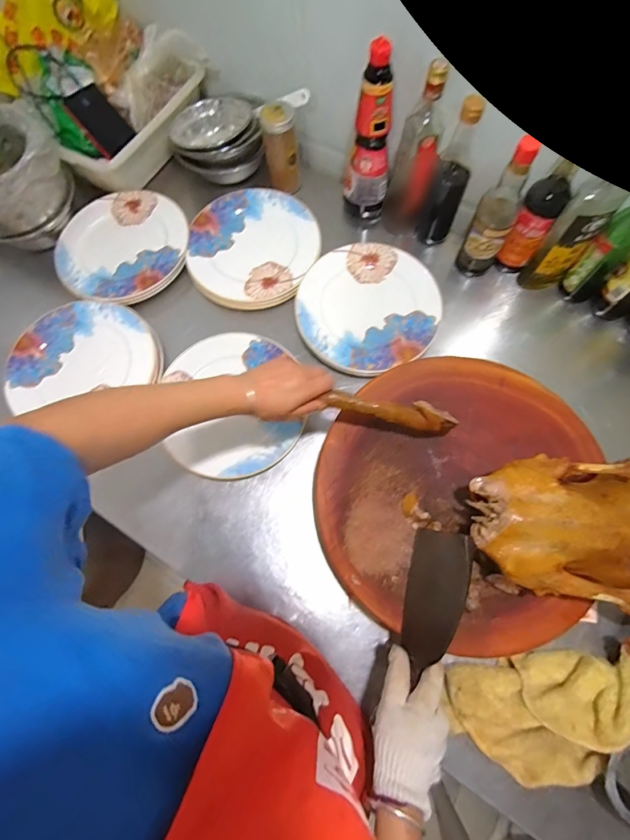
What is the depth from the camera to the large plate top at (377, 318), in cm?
68.3
